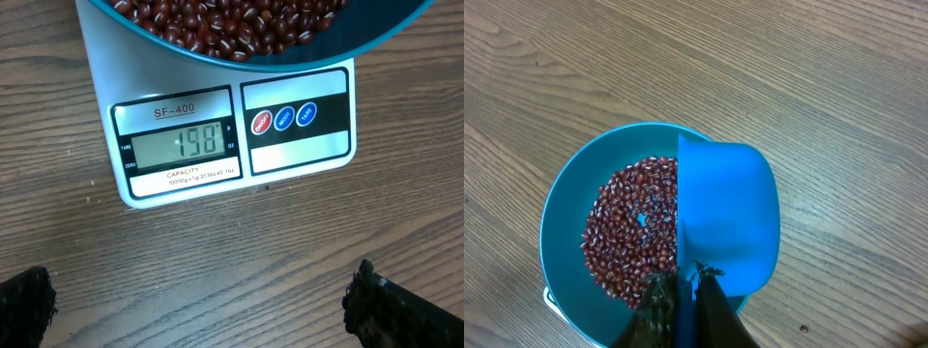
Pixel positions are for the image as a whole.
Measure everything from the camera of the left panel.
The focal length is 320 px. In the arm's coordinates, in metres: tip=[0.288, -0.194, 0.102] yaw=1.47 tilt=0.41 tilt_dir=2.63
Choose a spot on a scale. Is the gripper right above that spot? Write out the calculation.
Scale: at (186, 145)
Going straight down, the gripper lands at: (177, 211)
Offset right in the image ≈ 0.004 m
Offset up in the image ≈ 0.043 m
Image right, in the arm's axes = (cos(yaw), sin(yaw)) = (cos(1.47), sin(1.47)) = (0.101, 0.995)
Image up, in the arm's axes = (-sin(yaw), cos(yaw)) = (-0.995, 0.101)
Move = offset right × image right + offset up × image up = 0.004 × (0.101, 0.995) + 0.043 × (-0.995, 0.101) = (-0.042, 0.008) m
Goal = tip + move = (0.288, -0.194) + (-0.042, 0.008) = (0.246, -0.186) m
Distance to move = √((-0.042)² + 0.008²) = 0.043 m
Lined up (within 0.02 m)? 0.043 ≥ 0.02, so no
